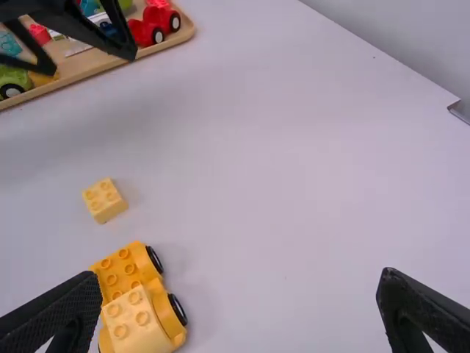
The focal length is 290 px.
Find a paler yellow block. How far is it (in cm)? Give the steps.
Position in the image: (105, 202)
Edges: (94, 184), (114, 216)
Apparent span = √((114 − 94)² + (216 − 184)²) = 38 px
True span ≈ 4.0 cm
Distance from the camera = focal length × true span ÷ apparent span = 290 × 4.0 ÷ 38 = 30.5 cm
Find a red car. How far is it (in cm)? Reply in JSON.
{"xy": [160, 21], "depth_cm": 46.6}
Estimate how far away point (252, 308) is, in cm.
23.3
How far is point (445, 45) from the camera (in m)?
0.36
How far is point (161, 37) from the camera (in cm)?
45.9
